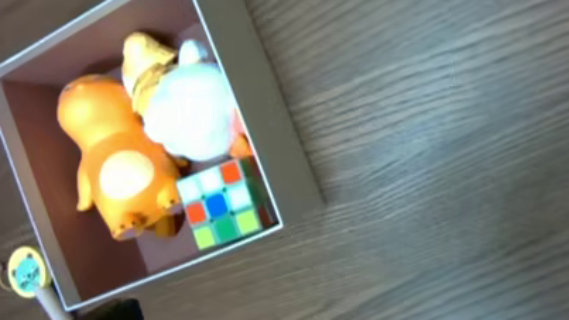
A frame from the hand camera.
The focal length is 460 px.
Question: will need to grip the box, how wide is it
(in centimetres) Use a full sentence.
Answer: Width-wise, the box comes in at 21.4 cm.

